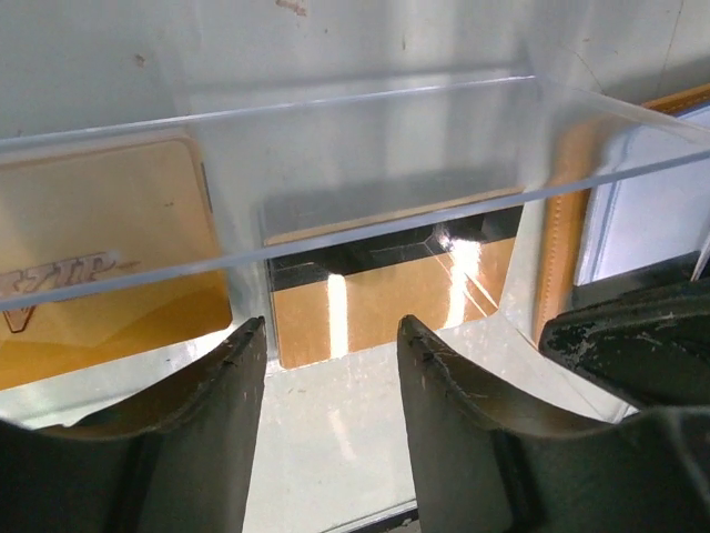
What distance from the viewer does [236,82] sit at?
11.3 centimetres

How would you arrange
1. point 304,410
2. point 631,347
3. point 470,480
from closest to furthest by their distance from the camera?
1. point 470,480
2. point 631,347
3. point 304,410

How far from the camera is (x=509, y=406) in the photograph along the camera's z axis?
3.12 inches

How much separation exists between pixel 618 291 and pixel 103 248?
13.9cm

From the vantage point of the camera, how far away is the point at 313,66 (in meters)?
0.117

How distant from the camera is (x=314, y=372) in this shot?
0.584ft

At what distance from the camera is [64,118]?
0.104 meters

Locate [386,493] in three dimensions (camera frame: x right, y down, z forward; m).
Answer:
(0.016, 0.118, 0.248)

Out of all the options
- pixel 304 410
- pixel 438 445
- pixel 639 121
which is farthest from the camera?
pixel 304 410

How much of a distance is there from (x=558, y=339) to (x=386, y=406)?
90 millimetres

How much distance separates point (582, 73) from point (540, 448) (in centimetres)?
13.6

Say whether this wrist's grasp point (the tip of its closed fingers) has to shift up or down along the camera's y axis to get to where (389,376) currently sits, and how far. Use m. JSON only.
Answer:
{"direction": "down", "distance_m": 0.026}

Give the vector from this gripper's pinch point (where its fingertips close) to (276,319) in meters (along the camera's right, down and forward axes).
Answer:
(-0.017, -0.002, 0.004)

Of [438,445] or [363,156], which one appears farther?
[363,156]

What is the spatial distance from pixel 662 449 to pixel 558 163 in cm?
14.4

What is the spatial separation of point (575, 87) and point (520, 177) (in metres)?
0.031

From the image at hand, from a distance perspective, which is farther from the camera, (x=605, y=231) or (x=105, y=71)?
(x=605, y=231)

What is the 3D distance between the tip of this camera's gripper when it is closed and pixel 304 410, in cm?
5.5

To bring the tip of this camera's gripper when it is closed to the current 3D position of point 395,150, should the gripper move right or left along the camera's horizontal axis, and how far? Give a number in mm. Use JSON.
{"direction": "right", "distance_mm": 20}

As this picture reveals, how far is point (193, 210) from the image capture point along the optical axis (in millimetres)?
125

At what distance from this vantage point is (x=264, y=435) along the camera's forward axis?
0.619ft

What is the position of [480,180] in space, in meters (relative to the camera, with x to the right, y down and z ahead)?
(0.040, -0.028, 0.156)

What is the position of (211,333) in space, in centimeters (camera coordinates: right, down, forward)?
(-4.2, 1.9, 13.6)

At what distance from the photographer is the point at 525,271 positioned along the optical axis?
189 millimetres

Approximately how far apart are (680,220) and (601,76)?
7.8cm

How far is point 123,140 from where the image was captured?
0.363ft

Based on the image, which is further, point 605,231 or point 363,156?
point 605,231
